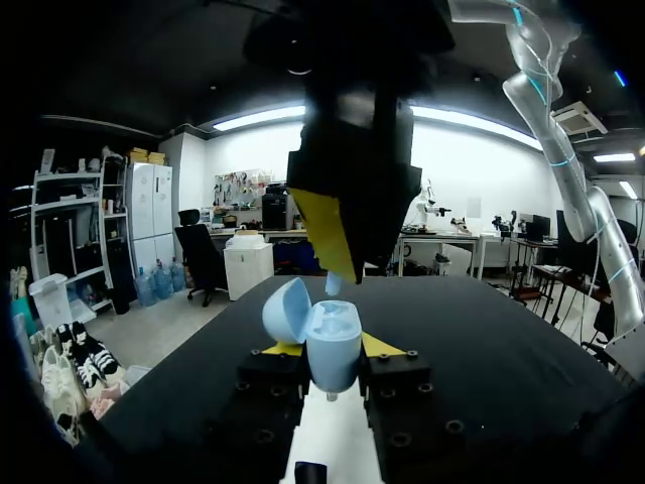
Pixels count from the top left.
measured depth of the surface at (285, 410): 0.06 m
the surface at (430, 272) camera depth: 2.71 m
the surface at (421, 252) depth estimate: 2.92 m
the surface at (357, 301) depth estimate: 0.46 m
depth of the surface at (236, 262): 2.04 m
